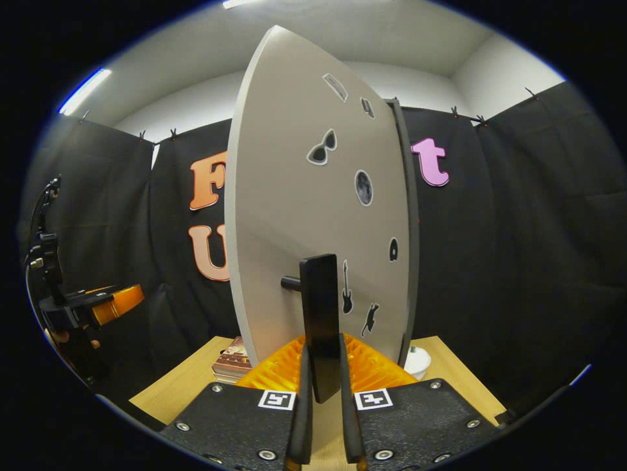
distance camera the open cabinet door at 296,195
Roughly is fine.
approximately 149 mm
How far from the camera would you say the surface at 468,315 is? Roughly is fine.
approximately 717 mm
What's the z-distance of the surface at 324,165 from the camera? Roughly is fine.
approximately 174 mm
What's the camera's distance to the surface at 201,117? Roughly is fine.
approximately 1046 mm
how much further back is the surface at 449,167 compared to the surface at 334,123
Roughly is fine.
approximately 577 mm
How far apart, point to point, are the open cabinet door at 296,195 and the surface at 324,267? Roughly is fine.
approximately 63 mm
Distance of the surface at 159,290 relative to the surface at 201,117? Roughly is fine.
approximately 1250 mm
